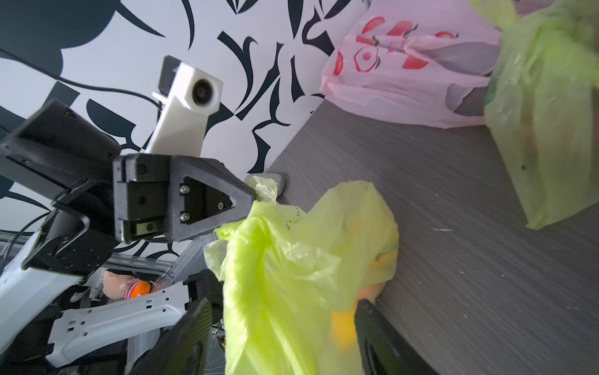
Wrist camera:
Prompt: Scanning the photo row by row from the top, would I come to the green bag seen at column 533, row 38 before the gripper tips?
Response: yes

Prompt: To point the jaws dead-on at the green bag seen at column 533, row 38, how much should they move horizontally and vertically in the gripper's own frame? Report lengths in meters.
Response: 0.241 m to the right, then 0.120 m up

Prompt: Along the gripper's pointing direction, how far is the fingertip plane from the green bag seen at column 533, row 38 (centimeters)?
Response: 18.7 cm

